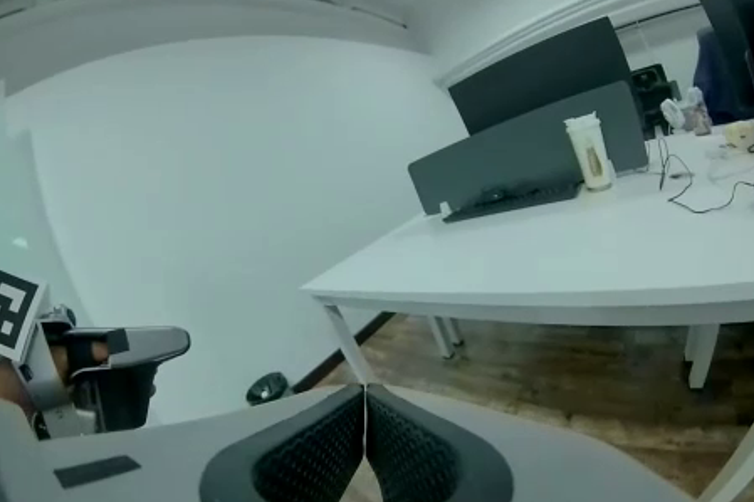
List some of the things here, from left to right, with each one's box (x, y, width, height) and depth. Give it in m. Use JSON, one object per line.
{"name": "grey desk divider panel", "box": [408, 81, 240, 134], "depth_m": 0.664}
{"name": "black keyboard", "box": [443, 183, 136, 40], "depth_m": 0.791}
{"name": "black computer monitor", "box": [450, 17, 181, 117], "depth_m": 0.828}
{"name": "white plastic bottle", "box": [564, 112, 49, 79], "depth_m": 0.477}

